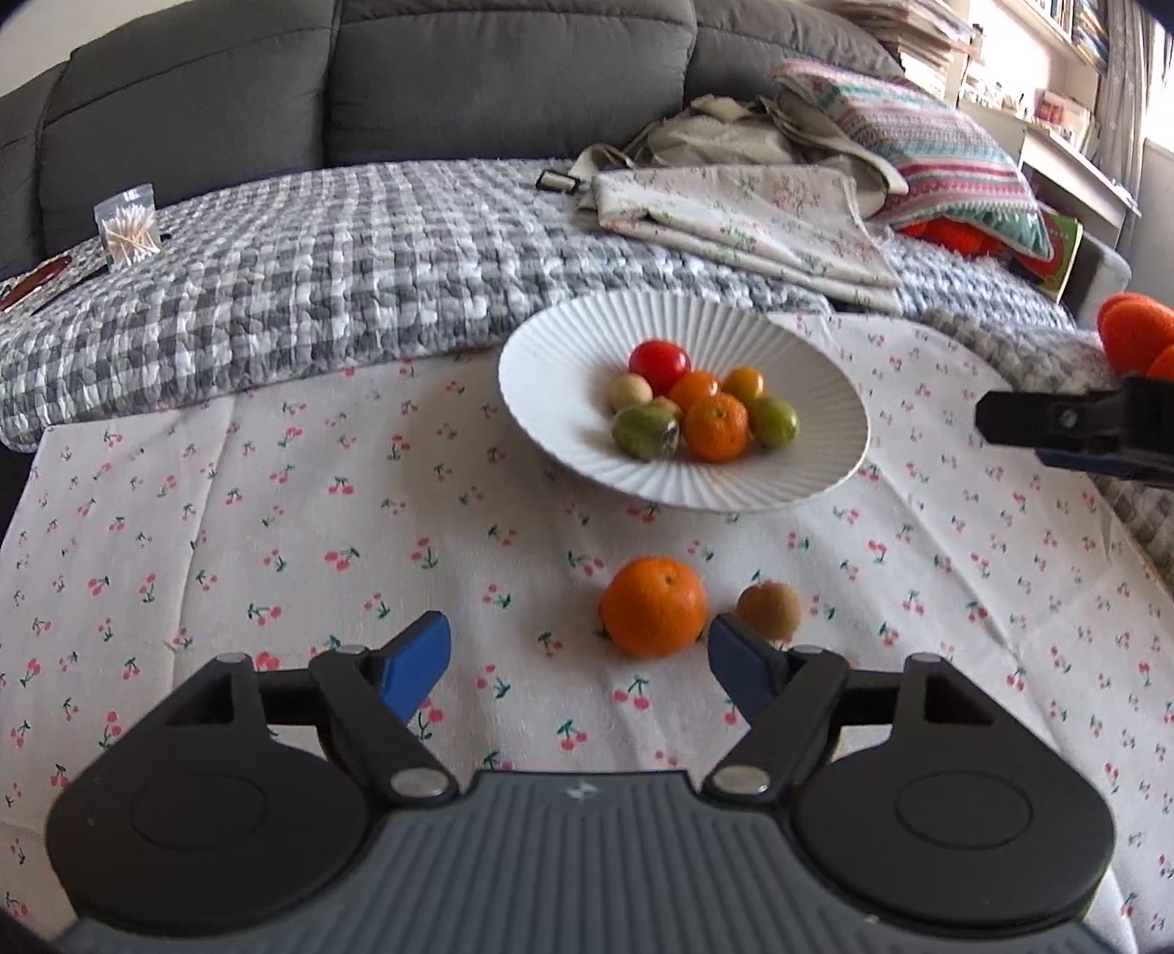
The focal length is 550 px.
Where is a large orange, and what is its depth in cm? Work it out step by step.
Location: (654, 610)
Opposite edges: (603, 623), (703, 590)
Size in pixels = √((703 − 603)² + (623 − 590)²) = 105 px
Real size ≈ 4.3 cm
Depth = focal length × real size ÷ size in pixels = 550 × 4.3 ÷ 105 = 22.5 cm
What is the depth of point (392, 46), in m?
0.605
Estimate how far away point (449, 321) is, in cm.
36.3
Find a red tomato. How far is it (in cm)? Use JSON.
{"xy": [662, 362], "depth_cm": 32.7}
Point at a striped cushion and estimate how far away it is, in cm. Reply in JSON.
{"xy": [960, 177], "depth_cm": 49.4}
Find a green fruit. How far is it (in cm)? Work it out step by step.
Location: (646, 432)
Opposite edges: (611, 427), (679, 439)
Size in pixels = √((679 − 611)² + (439 − 427)²) = 69 px
Real size ≈ 3.5 cm
Depth = focal length × real size ÷ size in pixels = 550 × 3.5 ÷ 69 = 27.9 cm
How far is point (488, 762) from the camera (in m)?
0.185
